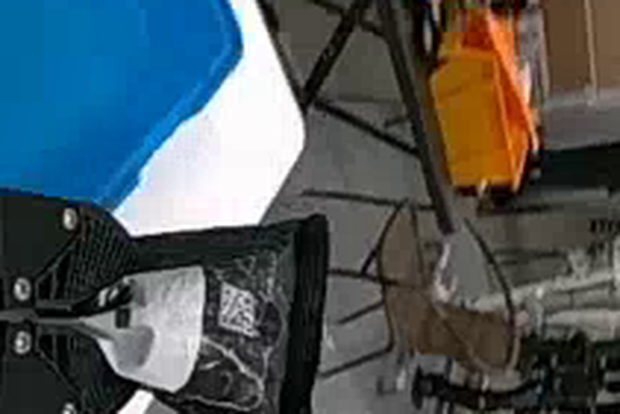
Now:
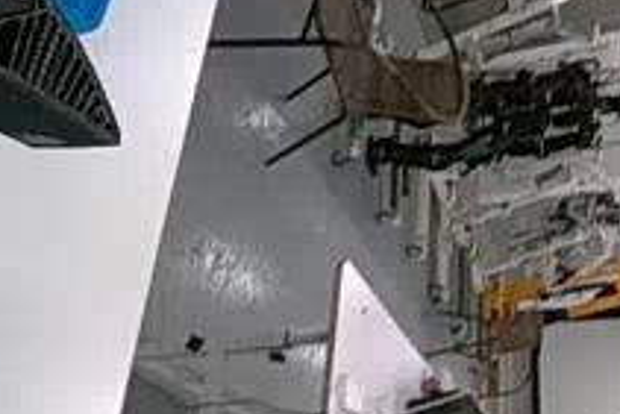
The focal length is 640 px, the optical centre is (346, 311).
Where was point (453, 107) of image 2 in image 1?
[502, 358]
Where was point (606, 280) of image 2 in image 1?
out of view
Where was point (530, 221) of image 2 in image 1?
out of view
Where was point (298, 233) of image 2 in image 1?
out of view
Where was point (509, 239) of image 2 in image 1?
out of view
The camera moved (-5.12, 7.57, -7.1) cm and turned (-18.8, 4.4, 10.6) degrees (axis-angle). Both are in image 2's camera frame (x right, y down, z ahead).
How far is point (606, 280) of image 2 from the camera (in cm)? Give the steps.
In image 1: out of view, so can't triangulate
Estimated depth: about 621.2 cm
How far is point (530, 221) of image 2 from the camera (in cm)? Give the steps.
In image 1: out of view, so can't triangulate
Estimated depth: about 528.5 cm
